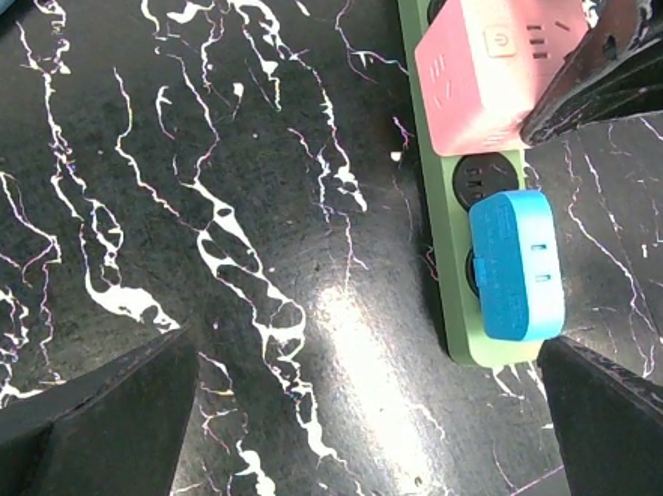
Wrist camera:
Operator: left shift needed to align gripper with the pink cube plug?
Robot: nope
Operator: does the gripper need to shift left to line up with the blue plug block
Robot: nope
